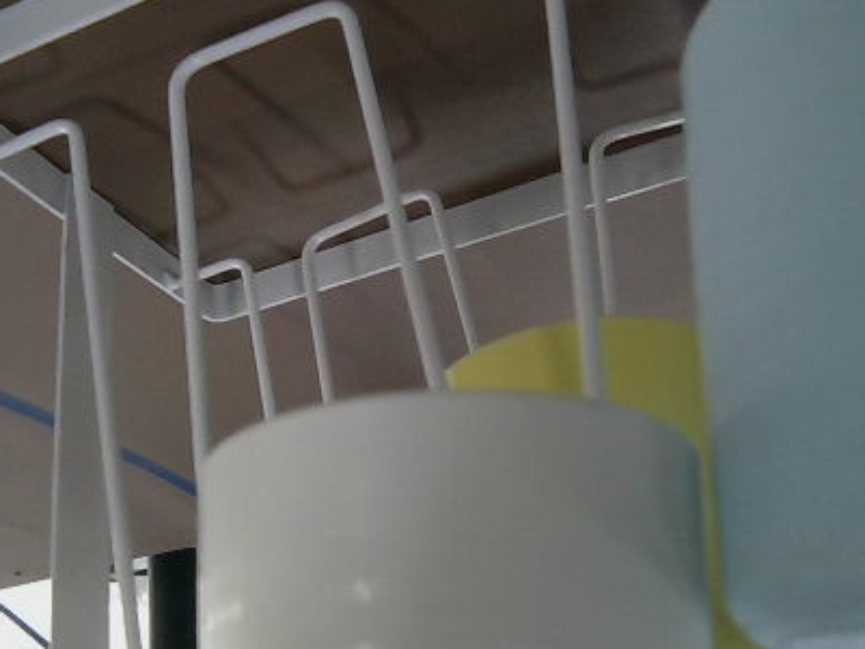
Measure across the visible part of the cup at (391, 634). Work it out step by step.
True size ≈ 5.7 cm
Edges: (201, 634), (706, 634)
Size in the image = 706 - 201 = 505 px
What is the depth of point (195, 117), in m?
0.261
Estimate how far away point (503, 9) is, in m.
0.235
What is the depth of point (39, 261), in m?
0.316
